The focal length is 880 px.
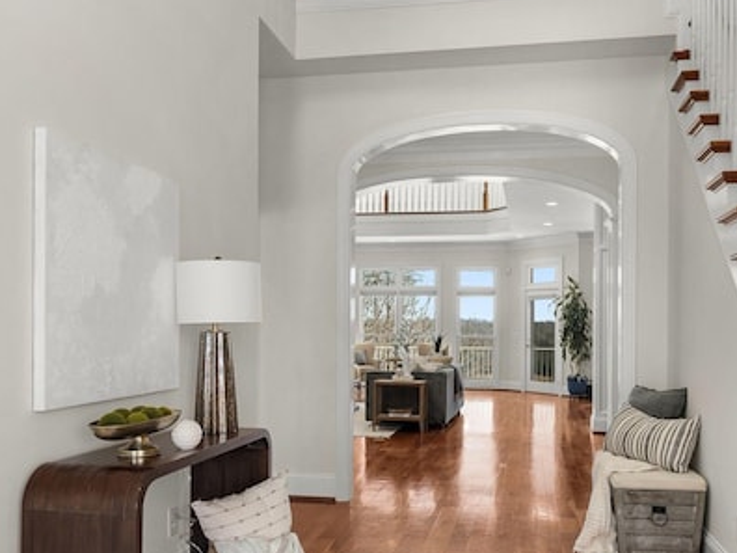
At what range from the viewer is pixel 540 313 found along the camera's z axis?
15.7 meters

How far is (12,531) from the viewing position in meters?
2.60

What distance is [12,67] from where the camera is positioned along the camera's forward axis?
265cm

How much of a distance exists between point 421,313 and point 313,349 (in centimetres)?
1056

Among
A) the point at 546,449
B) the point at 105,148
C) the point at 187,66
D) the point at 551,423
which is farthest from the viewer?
the point at 551,423

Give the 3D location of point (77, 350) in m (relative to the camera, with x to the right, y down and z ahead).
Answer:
(-0.98, 0.25, 2.93)

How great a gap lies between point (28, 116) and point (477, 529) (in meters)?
3.73

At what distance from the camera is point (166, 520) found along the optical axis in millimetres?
3878

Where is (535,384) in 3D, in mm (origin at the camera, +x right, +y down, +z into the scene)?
(2910, 1897, 15618)

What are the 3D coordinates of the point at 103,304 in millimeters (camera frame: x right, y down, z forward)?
(-949, 100, 3115)

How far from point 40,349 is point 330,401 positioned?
3627 mm

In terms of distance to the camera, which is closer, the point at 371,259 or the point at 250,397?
the point at 250,397

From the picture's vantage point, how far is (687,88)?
5152 millimetres

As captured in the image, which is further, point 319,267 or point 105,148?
point 319,267

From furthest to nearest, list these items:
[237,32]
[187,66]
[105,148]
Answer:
[237,32] → [187,66] → [105,148]

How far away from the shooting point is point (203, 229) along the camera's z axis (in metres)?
4.21

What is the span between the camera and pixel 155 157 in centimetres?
364

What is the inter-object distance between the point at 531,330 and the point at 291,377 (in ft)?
33.2

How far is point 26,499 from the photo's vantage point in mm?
2646

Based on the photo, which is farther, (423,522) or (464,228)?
(464,228)

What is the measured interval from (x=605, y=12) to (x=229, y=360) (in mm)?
3474

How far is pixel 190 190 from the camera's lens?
404cm

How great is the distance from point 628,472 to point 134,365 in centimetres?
275
